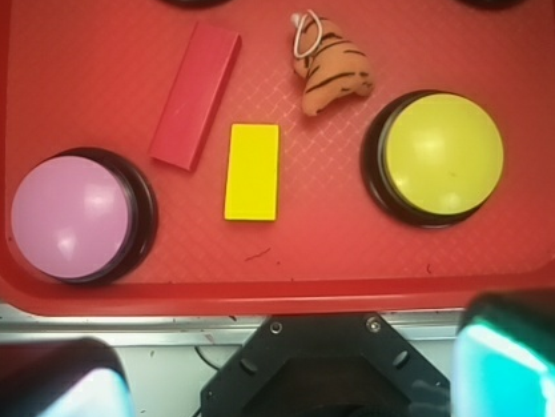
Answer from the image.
Query: I want to know how far the point at column 405, row 73 is from the camera.
Result: 28.3 centimetres
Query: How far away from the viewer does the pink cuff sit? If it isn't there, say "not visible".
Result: not visible
Query: Camera-to-yellow button range? If it isn't there, say "not visible".
Result: 24.3 centimetres
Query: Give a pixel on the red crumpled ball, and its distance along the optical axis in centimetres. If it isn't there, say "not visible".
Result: not visible
Query: Distance from camera to the yellow wedge block: does it exceed 10 centimetres? Answer yes or no. If it isn't there, say "not visible".
Result: yes
Query: What depth would a depth sensor at the camera report for the point at column 387, row 303?
Result: 26.3 centimetres
